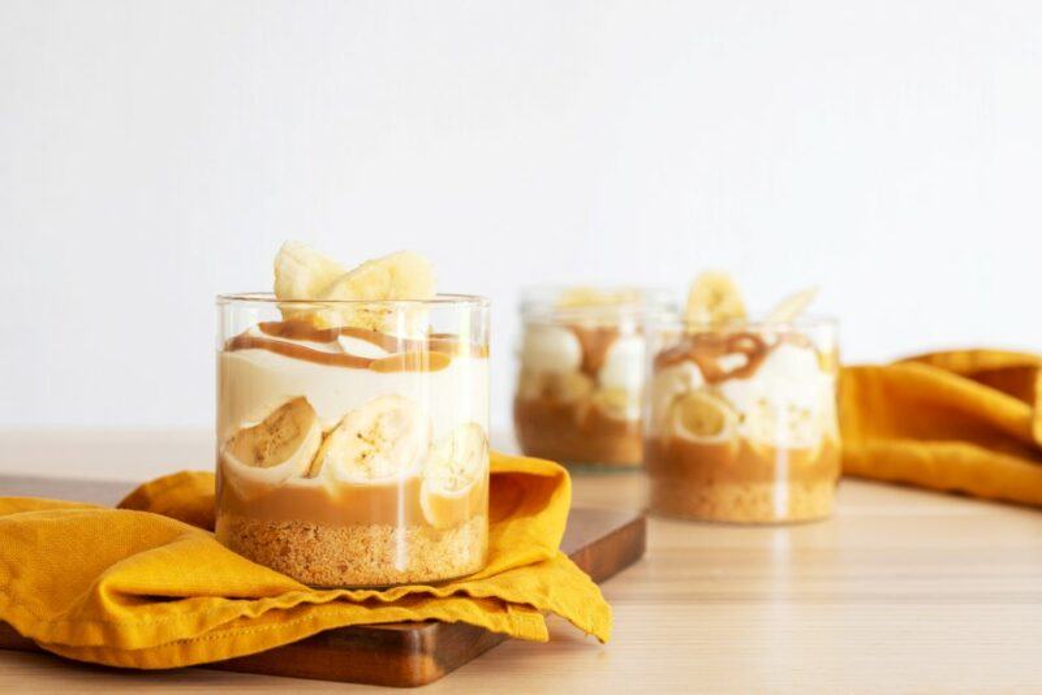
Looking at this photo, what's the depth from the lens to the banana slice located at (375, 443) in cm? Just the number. 62.1
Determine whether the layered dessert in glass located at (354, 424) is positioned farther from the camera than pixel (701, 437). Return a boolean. False
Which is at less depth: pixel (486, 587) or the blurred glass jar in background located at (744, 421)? pixel (486, 587)
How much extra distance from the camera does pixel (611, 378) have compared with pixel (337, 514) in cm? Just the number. 39.8
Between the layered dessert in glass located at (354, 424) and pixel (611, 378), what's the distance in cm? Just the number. 40.8
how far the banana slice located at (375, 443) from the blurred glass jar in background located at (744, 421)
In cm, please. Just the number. 28.4
